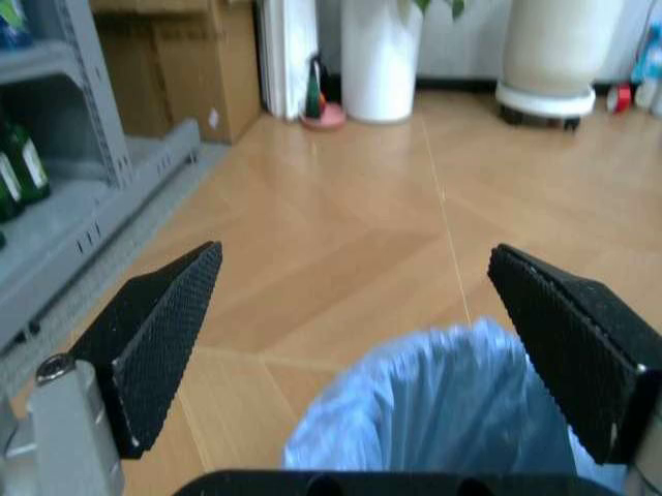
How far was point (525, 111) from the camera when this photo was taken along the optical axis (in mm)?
1446

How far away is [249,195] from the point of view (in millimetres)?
1086

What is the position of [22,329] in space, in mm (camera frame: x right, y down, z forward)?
(-599, 116, 651)

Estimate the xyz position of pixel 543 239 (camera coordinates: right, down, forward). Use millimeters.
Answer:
(574, -22, 888)

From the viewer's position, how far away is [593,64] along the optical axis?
130.7cm

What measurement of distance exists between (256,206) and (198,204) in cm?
18.7

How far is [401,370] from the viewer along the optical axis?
30.1cm

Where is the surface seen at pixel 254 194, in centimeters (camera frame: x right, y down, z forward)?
(-23.7, -13.4, 108.5)

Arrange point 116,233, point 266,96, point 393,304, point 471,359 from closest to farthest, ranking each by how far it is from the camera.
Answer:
point 471,359, point 393,304, point 116,233, point 266,96

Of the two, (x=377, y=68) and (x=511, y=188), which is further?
(x=377, y=68)

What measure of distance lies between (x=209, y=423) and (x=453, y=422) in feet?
1.34

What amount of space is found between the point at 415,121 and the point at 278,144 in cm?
63.7

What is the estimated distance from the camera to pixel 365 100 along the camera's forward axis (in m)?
1.50

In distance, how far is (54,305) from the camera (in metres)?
0.74

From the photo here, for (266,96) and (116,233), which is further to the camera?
(266,96)

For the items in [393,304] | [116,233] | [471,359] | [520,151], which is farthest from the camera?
[520,151]

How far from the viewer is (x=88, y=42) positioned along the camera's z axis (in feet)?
2.63

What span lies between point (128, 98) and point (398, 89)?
114.7 centimetres

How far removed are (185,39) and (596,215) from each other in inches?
56.24

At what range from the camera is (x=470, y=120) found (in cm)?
154.7

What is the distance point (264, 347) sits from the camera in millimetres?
662

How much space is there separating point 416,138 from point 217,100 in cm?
80.9

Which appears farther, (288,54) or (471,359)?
(288,54)
